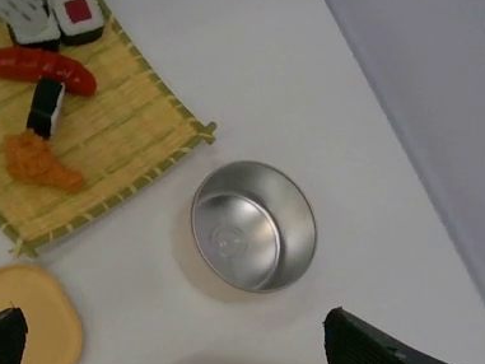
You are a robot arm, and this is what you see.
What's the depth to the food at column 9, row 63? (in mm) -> 424 mm.
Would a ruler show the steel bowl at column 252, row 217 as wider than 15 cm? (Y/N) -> N.
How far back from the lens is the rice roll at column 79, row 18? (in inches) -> 17.7 in.
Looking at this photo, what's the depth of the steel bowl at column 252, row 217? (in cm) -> 47.1 cm.
